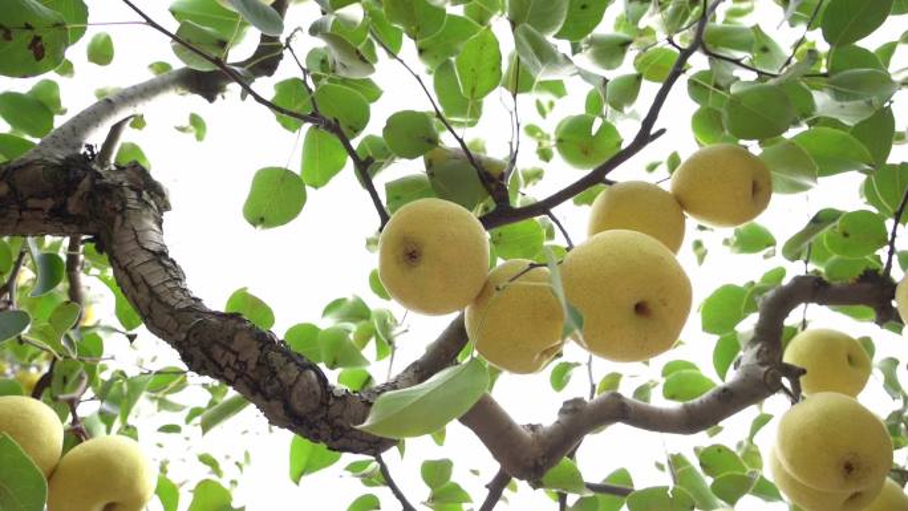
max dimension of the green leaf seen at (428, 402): 7cm
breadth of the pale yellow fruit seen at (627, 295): 8cm
